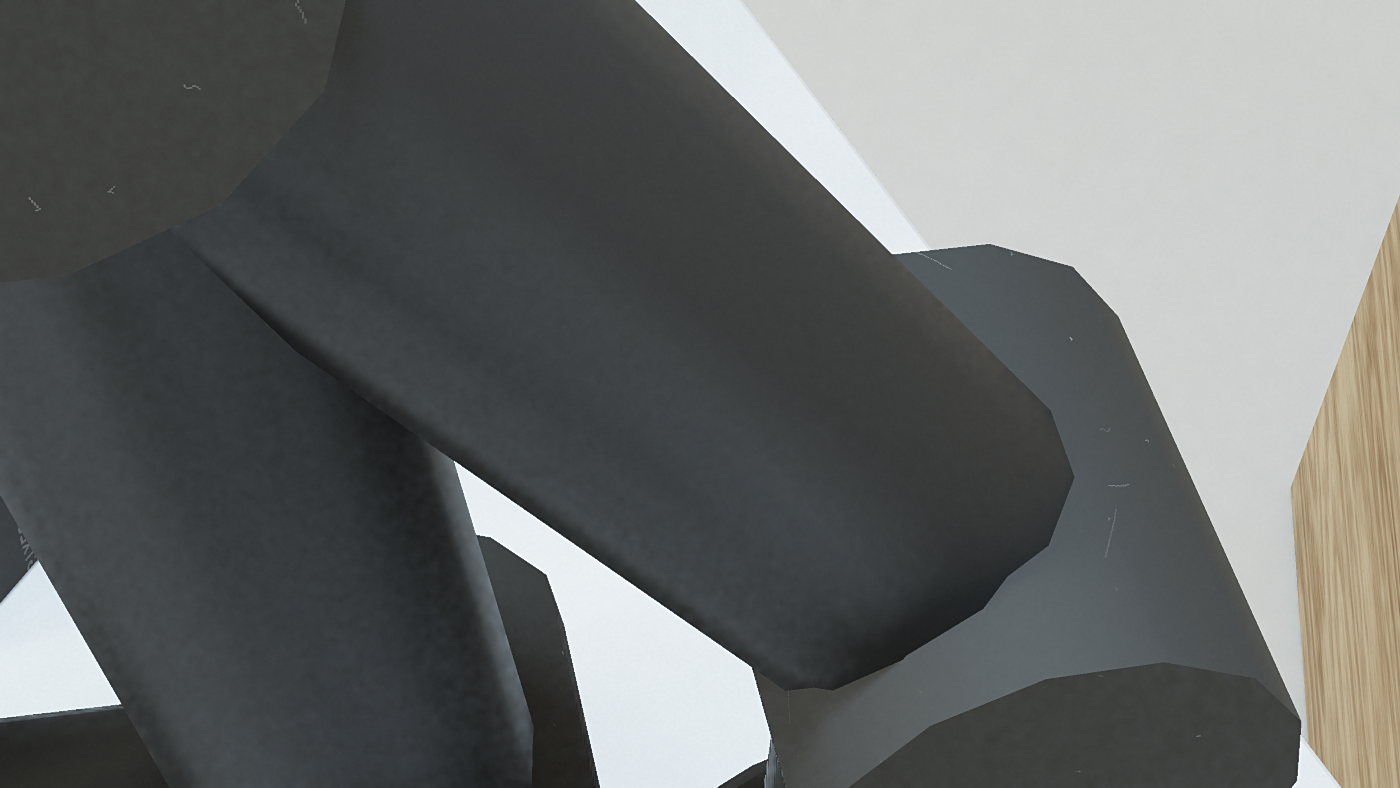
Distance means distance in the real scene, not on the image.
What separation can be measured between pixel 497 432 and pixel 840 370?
0.131 ft

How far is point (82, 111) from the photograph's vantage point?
195mm

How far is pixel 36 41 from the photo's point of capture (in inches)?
7.45

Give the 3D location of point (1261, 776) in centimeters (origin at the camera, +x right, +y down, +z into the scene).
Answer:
(7.4, 5.0, 31.9)

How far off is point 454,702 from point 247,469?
71mm

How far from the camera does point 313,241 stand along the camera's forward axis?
227 millimetres

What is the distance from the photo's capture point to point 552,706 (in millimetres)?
375

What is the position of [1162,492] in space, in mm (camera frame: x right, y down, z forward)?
(60, 13, 318)

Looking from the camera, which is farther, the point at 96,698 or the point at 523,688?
the point at 96,698

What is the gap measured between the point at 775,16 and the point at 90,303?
1.516 m

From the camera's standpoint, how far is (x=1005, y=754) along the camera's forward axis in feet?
0.987

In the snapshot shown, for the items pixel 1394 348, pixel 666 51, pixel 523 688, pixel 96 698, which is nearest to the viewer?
pixel 666 51

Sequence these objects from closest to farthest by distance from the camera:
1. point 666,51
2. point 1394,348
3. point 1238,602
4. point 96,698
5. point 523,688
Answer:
point 666,51 < point 1238,602 < point 523,688 < point 96,698 < point 1394,348

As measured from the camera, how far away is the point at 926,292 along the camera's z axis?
0.966 ft

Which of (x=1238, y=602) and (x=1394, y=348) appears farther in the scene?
(x=1394, y=348)

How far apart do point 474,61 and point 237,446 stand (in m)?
0.055

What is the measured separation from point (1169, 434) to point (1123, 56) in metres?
1.413

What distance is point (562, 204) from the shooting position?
23.6 cm

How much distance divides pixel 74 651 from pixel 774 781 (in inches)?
7.07

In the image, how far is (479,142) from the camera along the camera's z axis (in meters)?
0.227

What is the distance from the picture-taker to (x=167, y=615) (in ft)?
0.910

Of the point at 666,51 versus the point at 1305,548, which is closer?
the point at 666,51

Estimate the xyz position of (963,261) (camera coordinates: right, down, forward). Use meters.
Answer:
(0.036, -0.018, 0.337)
